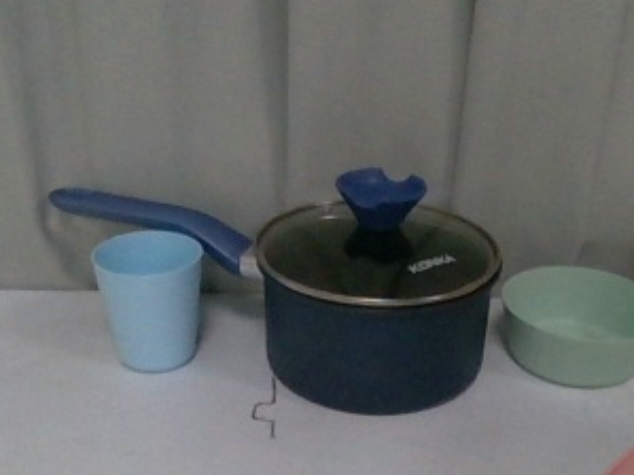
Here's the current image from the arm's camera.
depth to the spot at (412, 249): 57.1 cm
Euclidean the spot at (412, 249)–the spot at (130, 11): 24.6 cm
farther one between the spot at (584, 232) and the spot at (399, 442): the spot at (584, 232)
